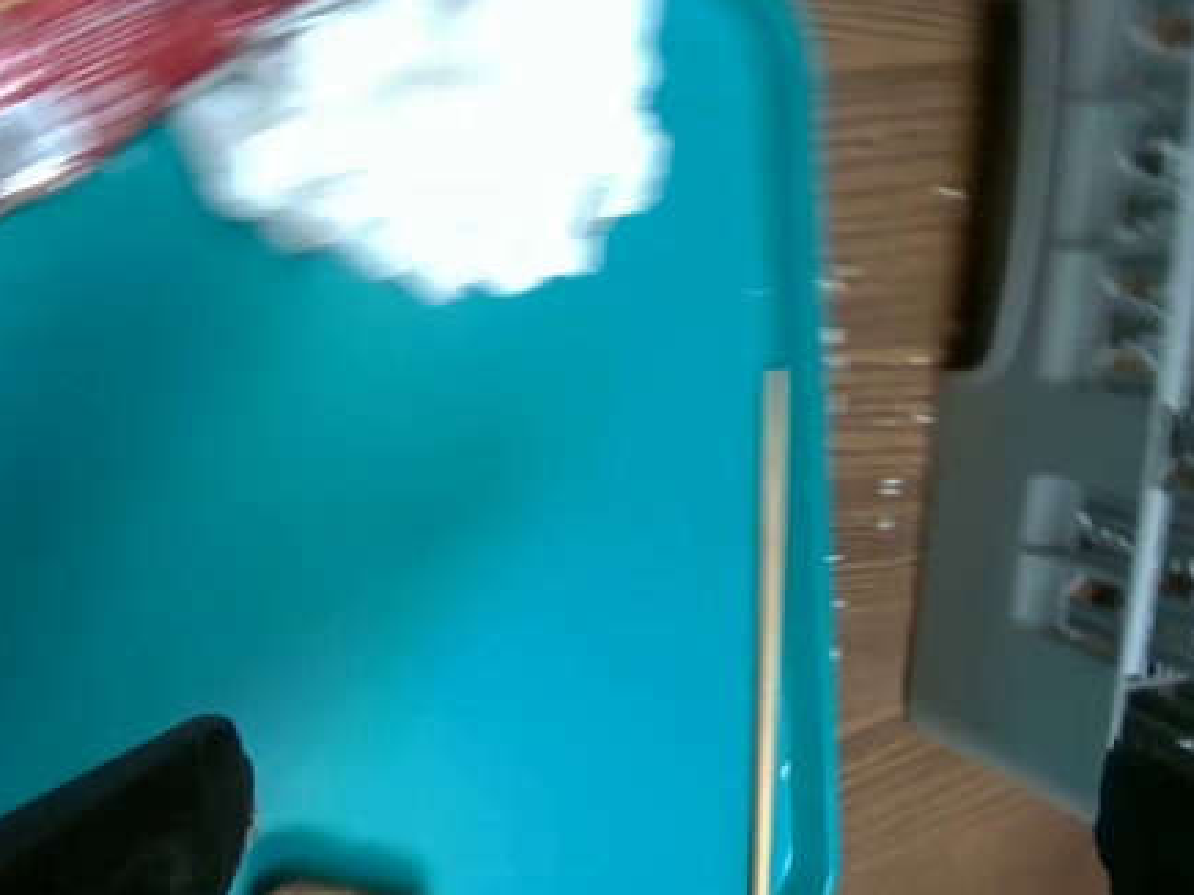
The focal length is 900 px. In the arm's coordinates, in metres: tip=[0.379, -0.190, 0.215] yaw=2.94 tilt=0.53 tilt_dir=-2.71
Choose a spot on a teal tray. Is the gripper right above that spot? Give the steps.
Teal tray: pixel (215, 484)
Going straight down, the gripper lands at: (386, 458)
Offset right in the image: about -0.051 m
Offset up in the image: about -0.005 m
Image right, in the arm's axes = (cos(yaw), sin(yaw)) = (cos(2.94), sin(2.94)) = (-0.980, 0.200)
Image up, in the arm's axes = (-sin(yaw), cos(yaw)) = (-0.200, -0.980)
Move = offset right * image right + offset up * image up = -0.051 * (-0.980, 0.200) + (-0.005) * (-0.200, -0.980) = (0.051, -0.005) m
Goal = tip + move = (0.379, -0.190) + (0.051, -0.005) = (0.430, -0.195) m
Length of the move = sqrt(0.051^2 + (-0.005)^2) = 0.051 m
Lined up (within 0.02 m)? 0.051 >= 0.02, so no
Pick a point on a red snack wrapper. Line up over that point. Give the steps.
Red snack wrapper: pixel (12, 59)
Going straight down, the gripper lands at: (386, 458)
Offset right in the image: about -0.090 m
Offset up in the image: about 0.109 m
Image right, in the arm's axes = (cos(yaw), sin(yaw)) = (cos(2.94), sin(2.94)) = (-0.980, 0.200)
Image up, in the arm's axes = (-sin(yaw), cos(yaw)) = (-0.200, -0.980)
Move = offset right * image right + offset up * image up = -0.090 * (-0.980, 0.200) + 0.109 * (-0.200, -0.980) = (0.066, -0.125) m
Goal = tip + move = (0.379, -0.190) + (0.066, -0.125) = (0.445, -0.315) m
Length of the move = sqrt(0.066^2 + (-0.125)^2) = 0.141 m
Lined up before the move (within 0.02 m)? 0.141 >= 0.02, so no
